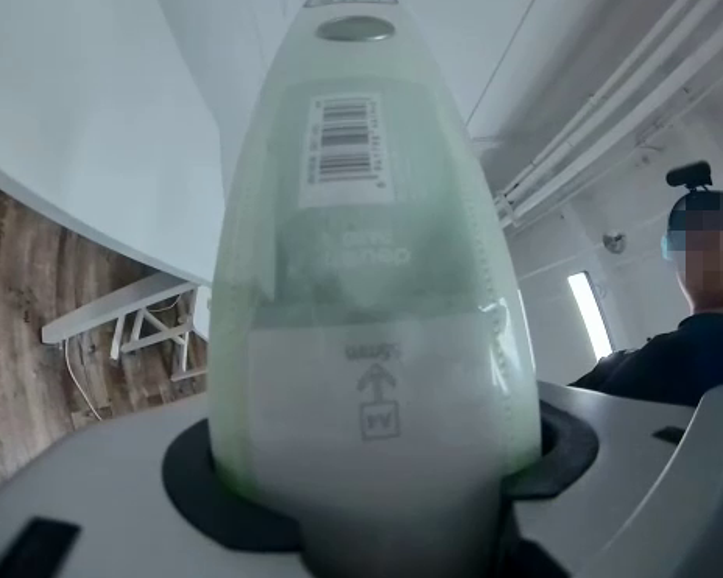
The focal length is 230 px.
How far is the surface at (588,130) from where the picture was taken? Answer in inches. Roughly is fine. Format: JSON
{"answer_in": 31}
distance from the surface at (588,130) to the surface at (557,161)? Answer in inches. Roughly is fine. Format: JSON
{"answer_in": 12}
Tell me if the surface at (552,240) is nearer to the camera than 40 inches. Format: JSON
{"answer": false}
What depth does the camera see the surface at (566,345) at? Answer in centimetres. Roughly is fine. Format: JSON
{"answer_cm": 200}
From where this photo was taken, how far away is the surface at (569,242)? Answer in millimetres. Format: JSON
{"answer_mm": 1820}
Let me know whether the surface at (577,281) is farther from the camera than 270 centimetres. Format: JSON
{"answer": false}
